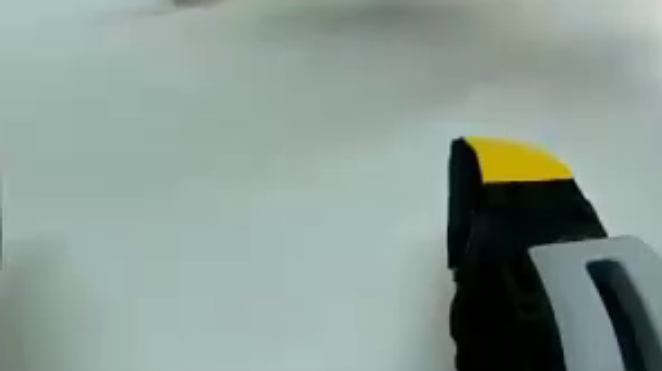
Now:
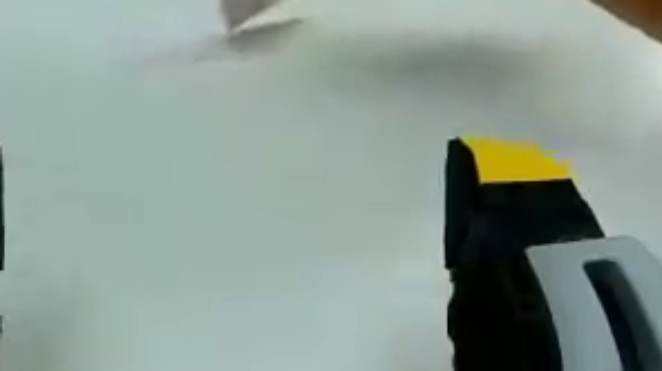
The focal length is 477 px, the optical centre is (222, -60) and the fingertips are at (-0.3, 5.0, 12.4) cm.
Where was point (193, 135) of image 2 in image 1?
[164, 113]
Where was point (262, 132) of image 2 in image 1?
[234, 105]
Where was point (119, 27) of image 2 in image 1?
[97, 11]
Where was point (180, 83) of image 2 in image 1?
[153, 61]
